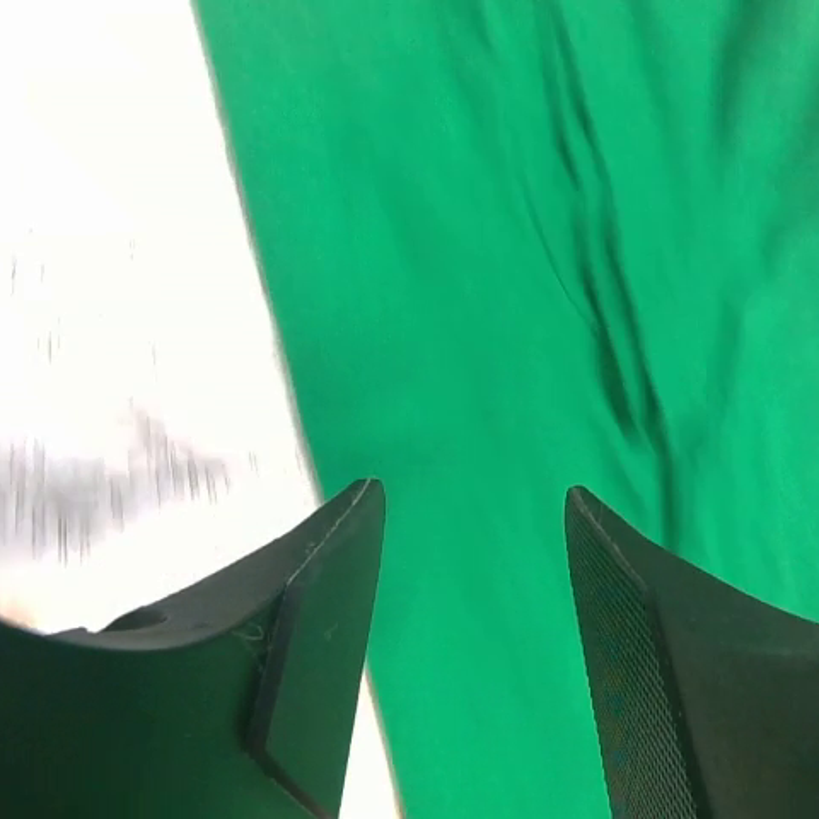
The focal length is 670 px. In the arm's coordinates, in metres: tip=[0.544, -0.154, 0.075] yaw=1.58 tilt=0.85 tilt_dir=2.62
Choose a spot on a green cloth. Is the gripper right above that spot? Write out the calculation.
Green cloth: pixel (553, 222)
Where the gripper would land: (372, 446)
Error right in the image ~ 0.060 m
Error up in the image ~ 0.067 m
Image right, in the arm's axes = (cos(yaw), sin(yaw)) = (cos(1.58), sin(1.58)) = (-0.009, 1.000)
Image up, in the arm's axes = (-sin(yaw), cos(yaw)) = (-1.000, -0.009)
Move = error right * image right + error up * image up = 0.060 * (-0.009, 1.000) + 0.067 * (-1.000, -0.009) = (-0.068, 0.059) m
Goal = tip + move = (0.544, -0.154) + (-0.068, 0.059) = (0.476, -0.095) m
Distance to move = sqrt((-0.068)**2 + 0.059**2) = 0.090 m
Lined up (within 0.02 m)? 0.090 >= 0.02, so no
